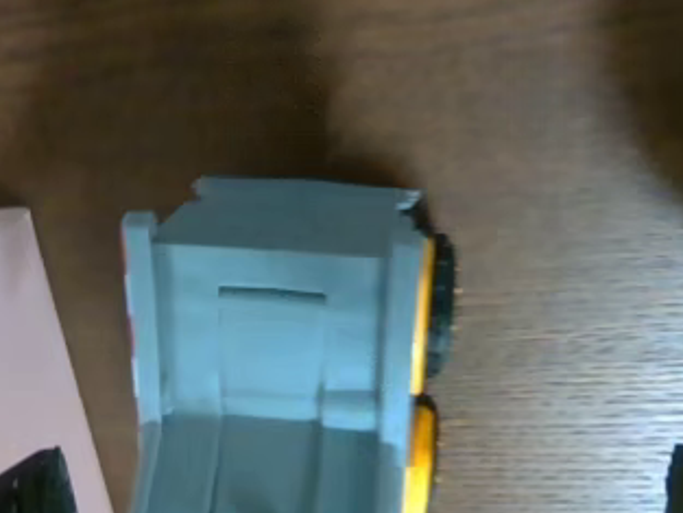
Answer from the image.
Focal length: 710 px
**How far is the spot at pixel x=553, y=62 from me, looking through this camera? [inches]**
6.1 in

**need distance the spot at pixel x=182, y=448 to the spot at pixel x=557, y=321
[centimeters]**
10.1 cm

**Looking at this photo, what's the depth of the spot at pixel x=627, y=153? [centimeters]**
16.2 cm

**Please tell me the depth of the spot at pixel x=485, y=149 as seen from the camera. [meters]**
0.165 m

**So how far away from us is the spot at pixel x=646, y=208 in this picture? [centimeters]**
16.6 cm

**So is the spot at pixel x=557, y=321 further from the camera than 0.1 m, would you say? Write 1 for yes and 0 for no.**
1

